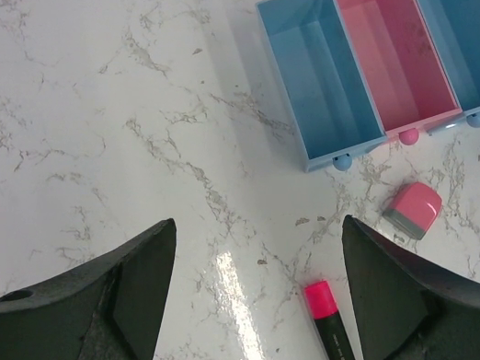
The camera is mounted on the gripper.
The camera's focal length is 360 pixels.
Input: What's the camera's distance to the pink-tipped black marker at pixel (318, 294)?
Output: 37.2 centimetres
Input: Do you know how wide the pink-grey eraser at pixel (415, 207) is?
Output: 4.5 centimetres
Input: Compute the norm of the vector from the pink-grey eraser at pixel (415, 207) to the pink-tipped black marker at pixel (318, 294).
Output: 13.5 centimetres
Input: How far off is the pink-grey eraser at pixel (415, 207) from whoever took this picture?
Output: 37.4 centimetres
